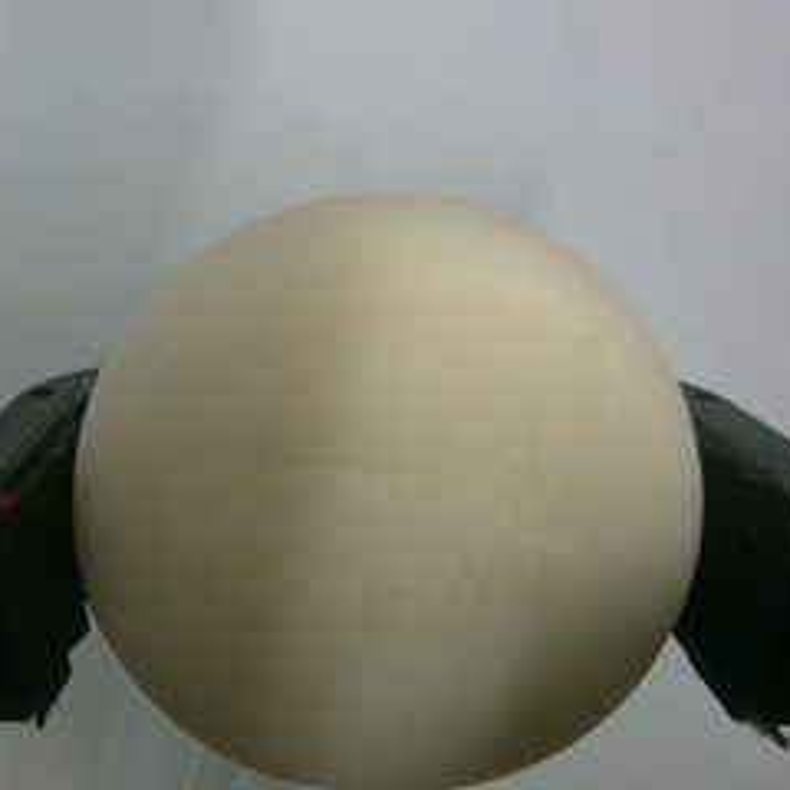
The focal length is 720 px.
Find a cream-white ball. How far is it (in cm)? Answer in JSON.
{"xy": [386, 511], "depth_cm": 7.0}
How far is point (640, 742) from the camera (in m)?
0.16
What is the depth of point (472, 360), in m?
0.07
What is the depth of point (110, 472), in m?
0.08
